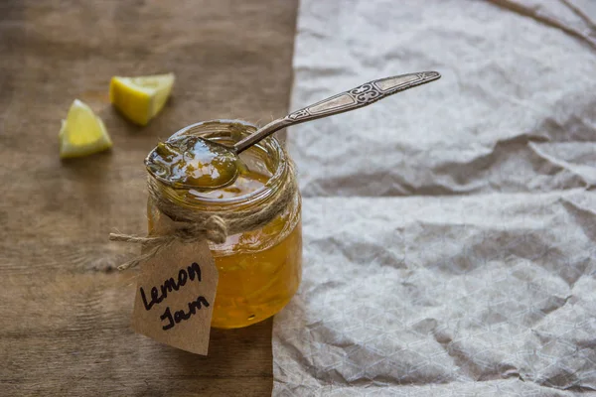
Guess how far the metal spoon seen at 313,113 is from the lens. Reply in plain English. -> Roughly 0.479 metres from the viewpoint.
Tell me the distance from the viewpoint to the paper tag seen at 177,297. Reply in plain English. -> Roughly 0.469 metres.
Estimate the camera's range to the lemon wedge seen at 140,95. Reply in plain English. -> Its depth is about 0.611 metres.
How far apart, point to point, are the point at 244,307 and the metal spoon seen at 313,113? Reply in plain English. -> Roughly 0.091 metres.
What's the camera depth reading for the glass jar seen at 248,251? Reply in plain English. -> 0.473 metres.
distance the glass jar seen at 248,251 and the lemon wedge seen at 140,95
Reply in plain English. -> They're about 0.174 metres apart.
